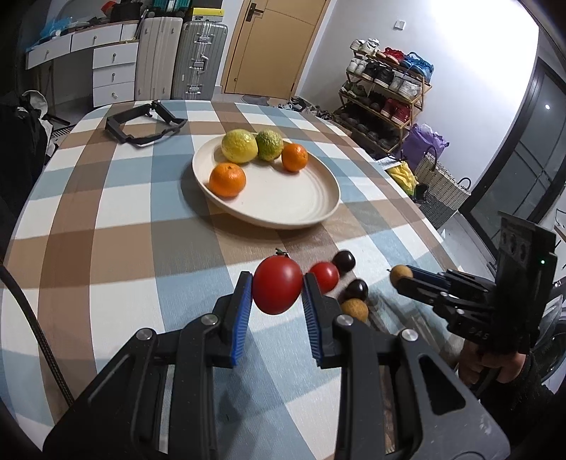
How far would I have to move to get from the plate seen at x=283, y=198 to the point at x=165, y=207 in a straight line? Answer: approx 14.5 centimetres
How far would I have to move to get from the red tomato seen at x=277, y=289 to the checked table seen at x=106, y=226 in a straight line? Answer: approx 18.8 centimetres
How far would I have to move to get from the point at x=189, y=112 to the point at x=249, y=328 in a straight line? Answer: approx 43.8 centimetres
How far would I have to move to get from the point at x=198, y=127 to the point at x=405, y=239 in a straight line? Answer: approx 41.3 centimetres
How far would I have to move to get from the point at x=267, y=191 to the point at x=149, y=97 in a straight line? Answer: approx 162.5 centimetres
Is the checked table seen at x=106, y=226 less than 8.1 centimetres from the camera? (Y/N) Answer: N
